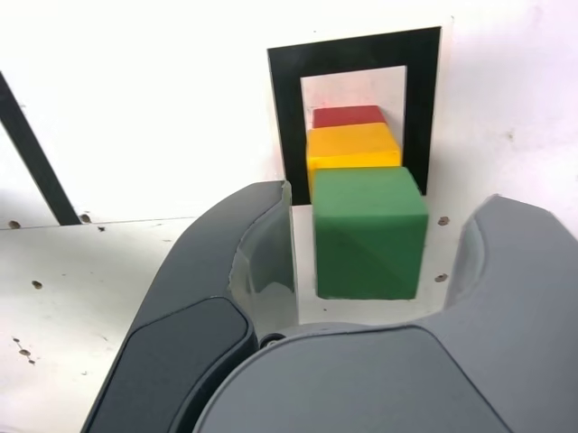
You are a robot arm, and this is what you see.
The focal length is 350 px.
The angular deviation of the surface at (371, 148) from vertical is 4°.
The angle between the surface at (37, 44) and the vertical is 90°.
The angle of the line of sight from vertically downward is 32°.
